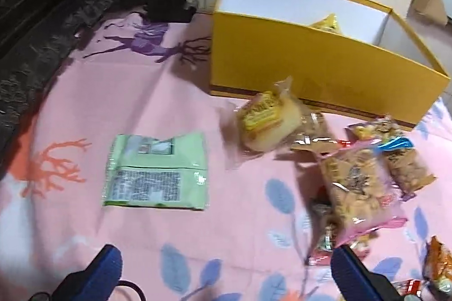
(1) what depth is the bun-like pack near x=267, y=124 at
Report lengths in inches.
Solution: 10.3 in
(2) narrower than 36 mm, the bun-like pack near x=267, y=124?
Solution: no
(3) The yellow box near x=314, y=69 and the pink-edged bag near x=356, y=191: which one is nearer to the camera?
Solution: the pink-edged bag
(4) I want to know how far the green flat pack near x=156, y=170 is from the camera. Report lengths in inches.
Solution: 10.0 in
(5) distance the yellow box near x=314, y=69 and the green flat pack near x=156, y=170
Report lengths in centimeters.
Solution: 21.3 cm
